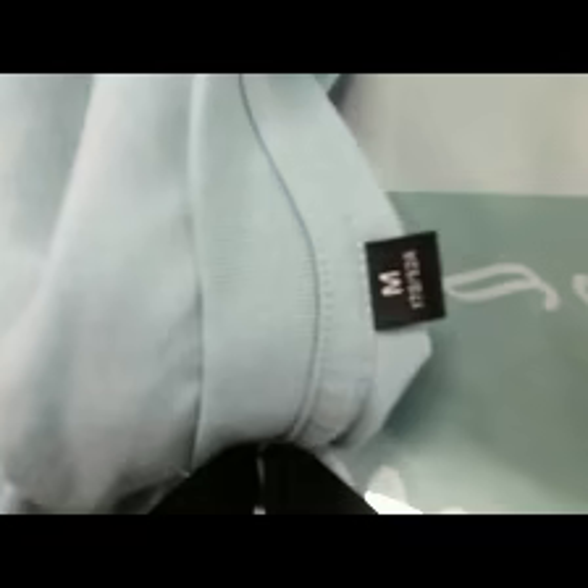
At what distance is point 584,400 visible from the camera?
128mm

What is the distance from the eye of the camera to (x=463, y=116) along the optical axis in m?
0.135

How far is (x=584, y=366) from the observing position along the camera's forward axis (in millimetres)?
127
